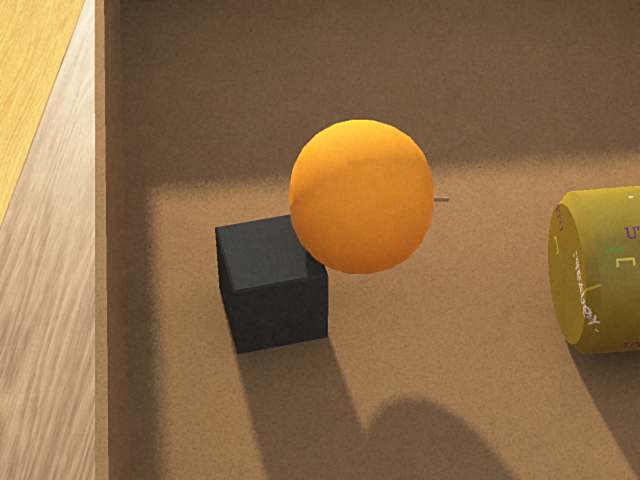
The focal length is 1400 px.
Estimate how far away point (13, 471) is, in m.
0.714
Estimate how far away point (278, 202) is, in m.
0.853
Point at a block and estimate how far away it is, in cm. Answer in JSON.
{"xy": [270, 285], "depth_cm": 73.4}
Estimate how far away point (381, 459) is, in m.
0.716
